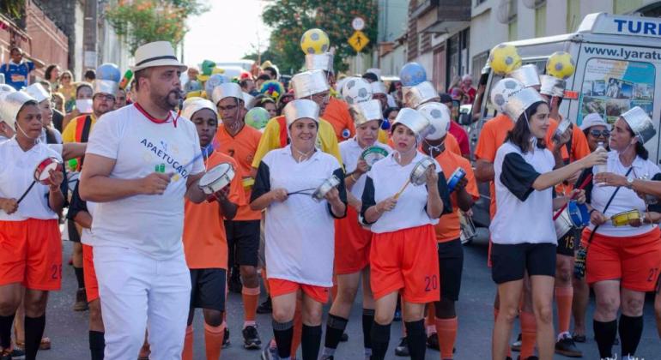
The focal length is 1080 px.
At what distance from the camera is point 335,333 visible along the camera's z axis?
7.55 m

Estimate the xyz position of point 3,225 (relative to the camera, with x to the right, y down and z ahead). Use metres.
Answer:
(-2.20, 0.30, 7.27)

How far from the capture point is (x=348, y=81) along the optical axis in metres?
8.89

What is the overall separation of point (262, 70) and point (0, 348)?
449 inches

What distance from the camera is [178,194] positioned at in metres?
5.58

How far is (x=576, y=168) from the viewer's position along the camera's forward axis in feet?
21.7

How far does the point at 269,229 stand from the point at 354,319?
276cm

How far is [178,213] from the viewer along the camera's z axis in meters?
5.60

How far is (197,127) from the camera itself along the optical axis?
693 cm

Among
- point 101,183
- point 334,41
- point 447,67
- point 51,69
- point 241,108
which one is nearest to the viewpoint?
point 101,183

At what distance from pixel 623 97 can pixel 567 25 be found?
11163 mm

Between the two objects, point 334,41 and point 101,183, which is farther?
point 334,41

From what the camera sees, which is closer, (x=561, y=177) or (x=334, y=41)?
(x=561, y=177)

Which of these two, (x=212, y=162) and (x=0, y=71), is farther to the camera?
(x=0, y=71)

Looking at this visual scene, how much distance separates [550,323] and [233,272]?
179 inches

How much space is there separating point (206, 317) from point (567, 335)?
117 inches

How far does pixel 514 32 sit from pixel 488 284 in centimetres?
1577

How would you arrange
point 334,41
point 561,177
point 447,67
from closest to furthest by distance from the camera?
1. point 561,177
2. point 447,67
3. point 334,41

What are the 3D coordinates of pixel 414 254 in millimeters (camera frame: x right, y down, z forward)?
(536, 475, 6914)

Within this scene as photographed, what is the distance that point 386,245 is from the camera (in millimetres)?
6980

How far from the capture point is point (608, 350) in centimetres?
782

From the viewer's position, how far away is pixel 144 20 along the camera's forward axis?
5331 cm

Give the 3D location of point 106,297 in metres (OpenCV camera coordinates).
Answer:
(-1.12, 0.59, 5.41)
